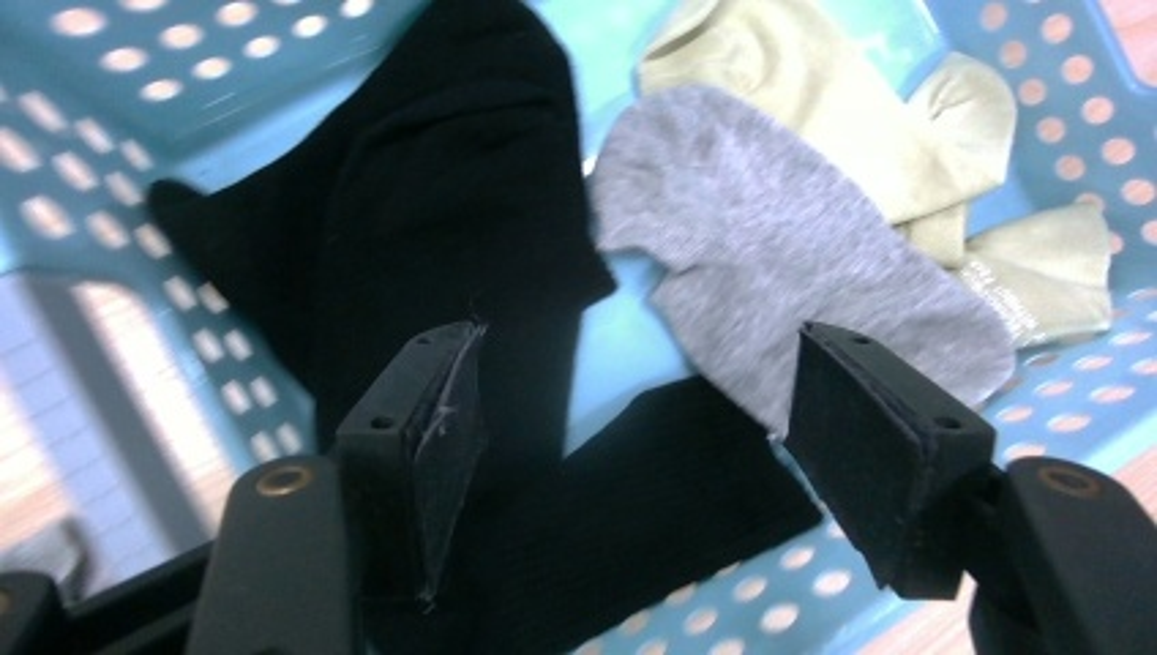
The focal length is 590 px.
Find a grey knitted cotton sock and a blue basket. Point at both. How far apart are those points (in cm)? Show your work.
Grey knitted cotton sock: at (721, 197), depth ≈ 19.2 cm
Blue basket: at (159, 88), depth ≈ 16.2 cm
Gap in the image plane ≈ 16.4 cm
Depth gap = 19.2 - 16.2 = 3.0 cm
Distance = sqrt(gap in the image plane^2 + depth gap^2) = sqrt(16.4^2 + 3.0^2) = 16.7 cm
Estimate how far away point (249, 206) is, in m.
0.154
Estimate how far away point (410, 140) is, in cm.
17.6
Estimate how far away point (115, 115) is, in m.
0.159
